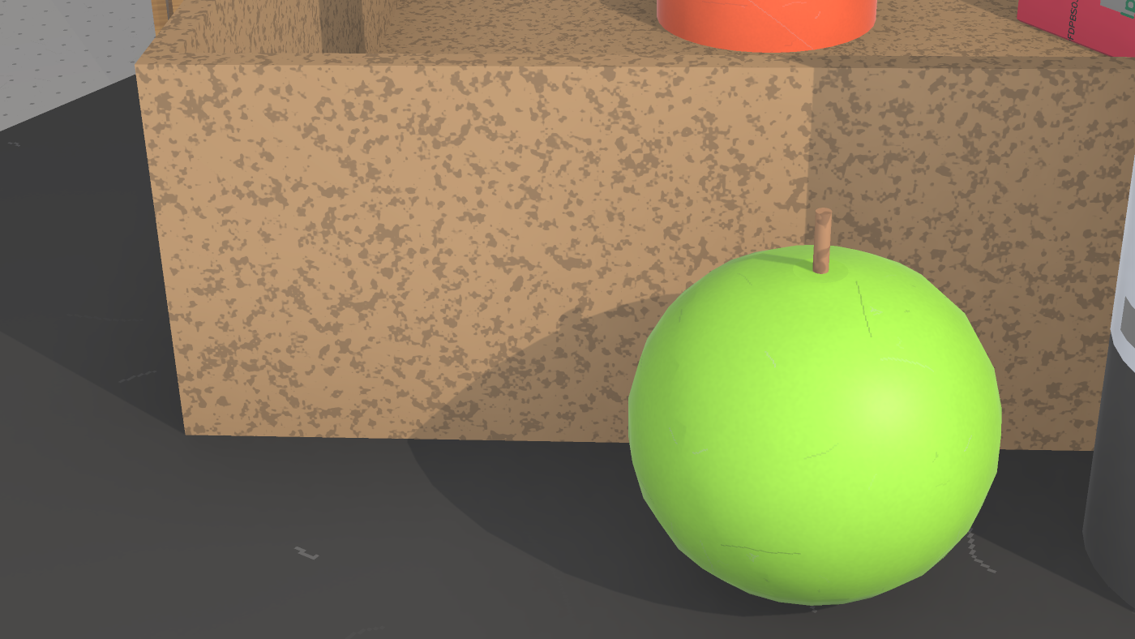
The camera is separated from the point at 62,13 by 2855 mm.
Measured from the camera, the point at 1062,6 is 523 mm away.
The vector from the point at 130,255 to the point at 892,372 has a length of 212 mm.
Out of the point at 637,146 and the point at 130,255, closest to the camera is the point at 637,146.
